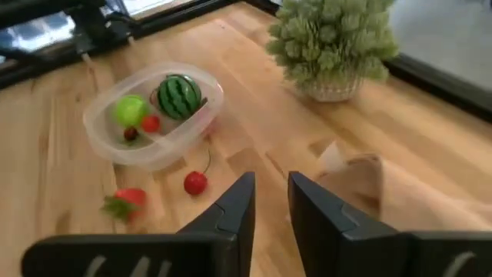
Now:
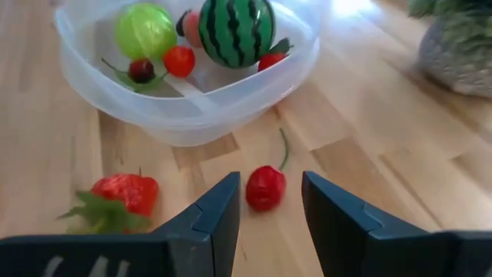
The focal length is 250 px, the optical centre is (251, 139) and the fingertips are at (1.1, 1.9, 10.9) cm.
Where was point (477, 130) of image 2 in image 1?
[330, 123]
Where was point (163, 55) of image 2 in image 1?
[141, 122]
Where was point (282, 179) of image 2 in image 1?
[203, 177]
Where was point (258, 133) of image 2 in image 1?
[198, 153]
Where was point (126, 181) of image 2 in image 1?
[127, 191]
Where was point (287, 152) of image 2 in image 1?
[210, 162]
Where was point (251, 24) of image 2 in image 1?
[180, 97]
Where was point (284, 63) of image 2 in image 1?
[203, 109]
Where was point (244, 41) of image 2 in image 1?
[178, 106]
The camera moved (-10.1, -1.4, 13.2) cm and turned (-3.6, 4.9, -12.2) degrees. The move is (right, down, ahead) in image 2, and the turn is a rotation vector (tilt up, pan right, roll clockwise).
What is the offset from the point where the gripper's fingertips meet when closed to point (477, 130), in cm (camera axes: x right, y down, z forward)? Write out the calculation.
Match in image 1: (330, 123)
Lens distortion: small
Without the rotation = (330, 123) rotated by (3.6, -4.9, 12.2) degrees = (311, 122)
Shift in x = 311 - 477 = -166 px
Pixels from centre = 311 - 251 = 60 px
Depth = (focal length × move right - pixels from centre × move ahead) / shift = (250 × (-10.1) - 60 × 13.2) / (-166) = (-2525 - 792) / (-166) = -3317 / (-166) = 20.0 cm
Right of the camera ≈ 18.3 cm
Down from the camera ≈ -0.8 cm
Offset = (right, down, depth) - fingertips = (18.3, -0.8, 20.0) - (1.1, 1.9, 10.9) = (17.2, -2.7, 9.1) cm
Between the fingers? no
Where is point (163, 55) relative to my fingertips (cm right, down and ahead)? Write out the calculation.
Match in image 1: (141, 122)
Lens distortion: small
Without the rotation = (141, 122) rotated by (3.6, -4.9, 12.2) degrees = (122, 79)
Shift in x = 122 - 163 = -41 px
Pixels from centre = 122 - 251 = -129 px
Depth = (focal length × move right - pixels from centre × move ahead) / shift = (250 × (-10.1) - (-129) × 13.2) / (-41) = (-2525 - (-1702.8)) / (-41) = -822.2 / (-41) = 20.1 cm
Right of the camera = (x - centre x) × depth / focal length = (163 - 251) × 20.1 / 250 = -7.1 cm
Down from the camera = (y - centre y) × depth / focal length = (55 - 139) × 20.1 / 250 = -6.8 cm
Offset = (right, down, depth) - fingertips = (-7.1, -6.8, 20.1) - (1.1, 1.9, 10.9) = (-8.2, -8.7, 9.2) cm
Between the fingers? no
